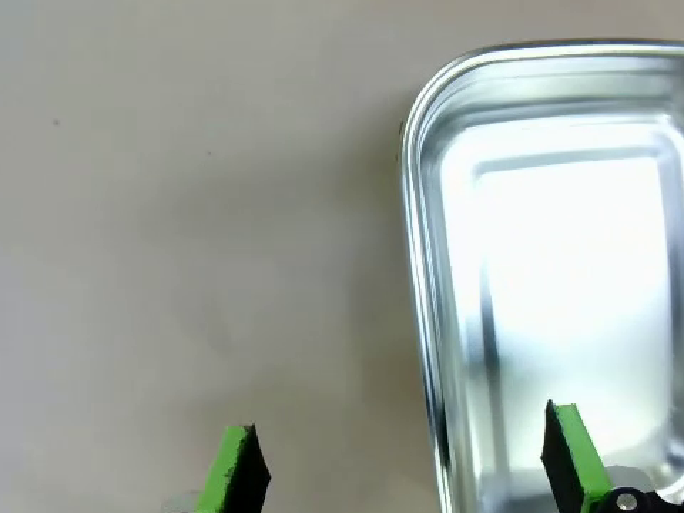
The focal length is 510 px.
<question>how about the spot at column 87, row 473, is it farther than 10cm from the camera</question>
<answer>Yes</answer>
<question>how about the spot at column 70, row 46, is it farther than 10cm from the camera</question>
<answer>Yes</answer>
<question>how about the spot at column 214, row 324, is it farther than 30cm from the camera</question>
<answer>No</answer>
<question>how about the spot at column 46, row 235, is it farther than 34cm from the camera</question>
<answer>No</answer>
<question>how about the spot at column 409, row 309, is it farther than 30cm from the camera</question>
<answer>No</answer>
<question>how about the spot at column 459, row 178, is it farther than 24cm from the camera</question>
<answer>No</answer>
